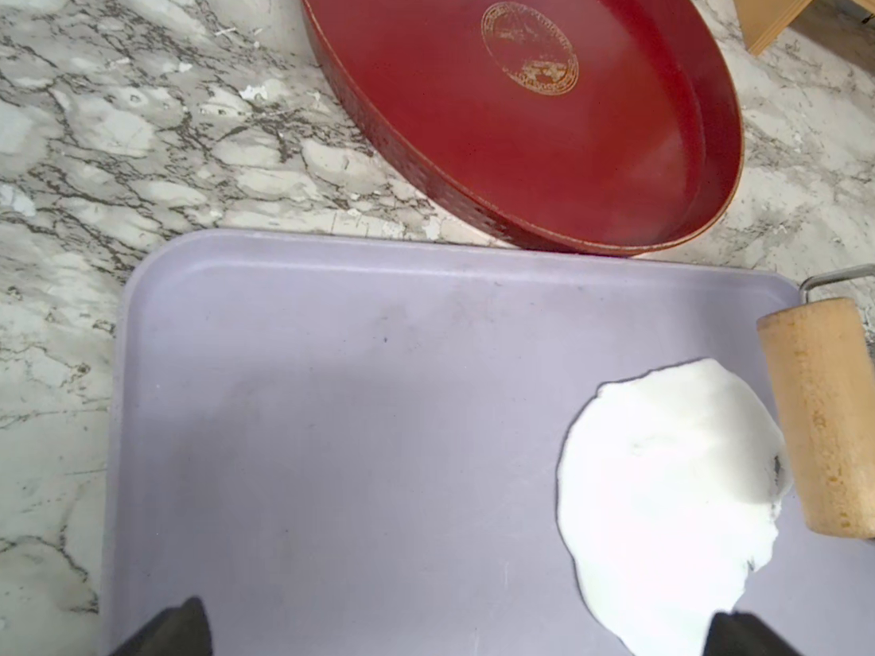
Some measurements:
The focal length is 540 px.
(1) Sliding the roller away from the dough? Push it right or left, as the camera sees it?
Solution: right
(2) Suppose a camera move to centre the roller is too large. Which side of centre will the roller end up on, left or right?
Solution: left
(3) When laying out callouts, which side of the dough, right or left, is nearer the gripper?
Solution: left
